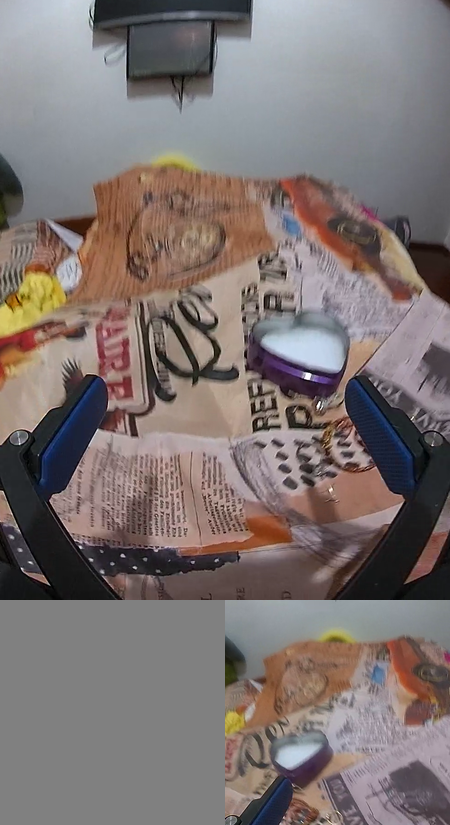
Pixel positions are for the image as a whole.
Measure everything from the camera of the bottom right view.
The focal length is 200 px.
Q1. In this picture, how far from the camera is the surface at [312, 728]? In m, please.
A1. The surface at [312, 728] sits about 0.385m away.

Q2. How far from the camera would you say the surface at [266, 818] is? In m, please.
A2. Looks like 0.079m.

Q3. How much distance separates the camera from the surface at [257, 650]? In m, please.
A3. I'd say 1.606m.

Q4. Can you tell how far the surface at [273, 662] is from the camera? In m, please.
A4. It's about 0.747m away.

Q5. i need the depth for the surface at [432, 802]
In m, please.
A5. Roughly 0.199m.

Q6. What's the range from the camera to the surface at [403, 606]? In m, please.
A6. Approximately 1.215m.

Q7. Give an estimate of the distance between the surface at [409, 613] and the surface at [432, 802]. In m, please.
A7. approx 1.388m

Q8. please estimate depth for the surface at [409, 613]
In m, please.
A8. Maybe 1.231m.

